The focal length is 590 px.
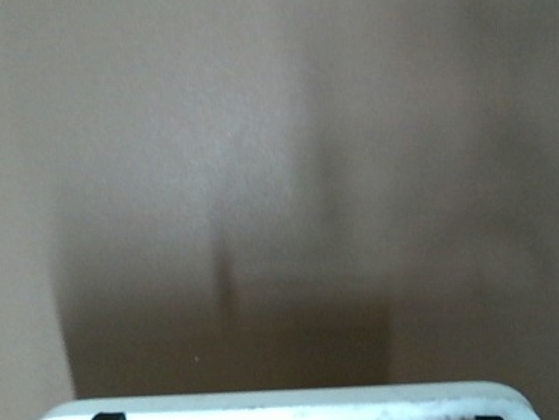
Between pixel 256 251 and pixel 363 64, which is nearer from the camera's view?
pixel 363 64

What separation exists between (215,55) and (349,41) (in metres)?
0.068

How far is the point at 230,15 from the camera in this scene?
29.3 centimetres

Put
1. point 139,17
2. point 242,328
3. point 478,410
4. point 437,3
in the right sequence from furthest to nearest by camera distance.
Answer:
1. point 242,328
2. point 139,17
3. point 437,3
4. point 478,410

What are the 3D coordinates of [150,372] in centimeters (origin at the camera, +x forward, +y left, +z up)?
(33.8, 7.2, -9.2)

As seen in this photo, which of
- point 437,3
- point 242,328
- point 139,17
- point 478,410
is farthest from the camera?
point 242,328

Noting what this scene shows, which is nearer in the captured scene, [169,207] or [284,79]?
[284,79]

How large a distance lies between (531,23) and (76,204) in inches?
9.90

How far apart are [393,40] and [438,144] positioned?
0.056 m

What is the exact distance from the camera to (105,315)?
0.335m

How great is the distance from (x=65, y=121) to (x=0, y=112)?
0.114ft

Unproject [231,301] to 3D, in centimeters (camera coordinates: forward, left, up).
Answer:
(32.3, 2.5, -5.0)

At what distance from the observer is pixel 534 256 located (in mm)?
294

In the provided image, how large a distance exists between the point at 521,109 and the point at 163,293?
0.212 metres

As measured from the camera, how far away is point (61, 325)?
0.340m

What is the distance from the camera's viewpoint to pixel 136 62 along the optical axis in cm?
30.4

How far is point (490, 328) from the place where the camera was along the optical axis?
305mm

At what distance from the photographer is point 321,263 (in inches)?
12.27

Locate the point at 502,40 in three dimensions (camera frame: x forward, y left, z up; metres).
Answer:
(0.276, -0.109, 0.083)

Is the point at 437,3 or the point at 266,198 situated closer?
the point at 437,3

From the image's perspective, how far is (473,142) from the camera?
28.8 cm

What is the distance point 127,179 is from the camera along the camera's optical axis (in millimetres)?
317

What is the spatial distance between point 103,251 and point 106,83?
0.089m
